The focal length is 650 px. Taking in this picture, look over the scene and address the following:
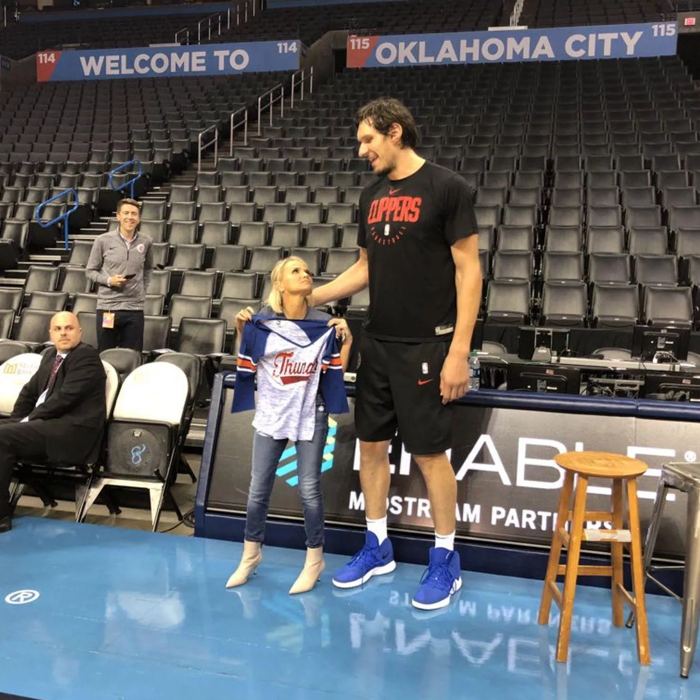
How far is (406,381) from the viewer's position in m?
2.32

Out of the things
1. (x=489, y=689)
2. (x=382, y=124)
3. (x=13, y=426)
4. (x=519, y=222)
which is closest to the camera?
(x=489, y=689)

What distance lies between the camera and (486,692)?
186cm

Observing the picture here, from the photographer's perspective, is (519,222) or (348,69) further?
(348,69)

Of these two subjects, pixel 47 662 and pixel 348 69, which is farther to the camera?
pixel 348 69

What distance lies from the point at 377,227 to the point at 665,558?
1.66 metres

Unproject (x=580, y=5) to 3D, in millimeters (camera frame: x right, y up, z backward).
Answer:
(5123, 7651, -14391)

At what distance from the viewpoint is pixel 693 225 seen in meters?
6.75

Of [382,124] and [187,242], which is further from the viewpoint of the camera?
[187,242]

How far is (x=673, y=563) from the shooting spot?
2.45 metres

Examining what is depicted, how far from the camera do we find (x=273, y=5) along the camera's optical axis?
1821cm

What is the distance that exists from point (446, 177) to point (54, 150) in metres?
10.2

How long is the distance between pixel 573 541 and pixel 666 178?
6.91 m

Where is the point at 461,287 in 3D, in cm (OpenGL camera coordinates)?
(39, 22, -225)

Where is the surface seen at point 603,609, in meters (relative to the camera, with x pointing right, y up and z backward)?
(0.92, -0.95, -2.37)

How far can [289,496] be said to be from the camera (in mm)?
2872

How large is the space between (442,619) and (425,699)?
462 millimetres

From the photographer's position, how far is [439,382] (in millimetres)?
2301

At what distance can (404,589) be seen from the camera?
8.10 ft

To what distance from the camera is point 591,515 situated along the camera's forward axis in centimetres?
217

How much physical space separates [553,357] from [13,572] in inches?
129

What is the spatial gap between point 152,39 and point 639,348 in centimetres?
1574

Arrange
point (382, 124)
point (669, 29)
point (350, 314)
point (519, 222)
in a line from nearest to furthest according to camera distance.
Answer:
point (382, 124)
point (350, 314)
point (519, 222)
point (669, 29)
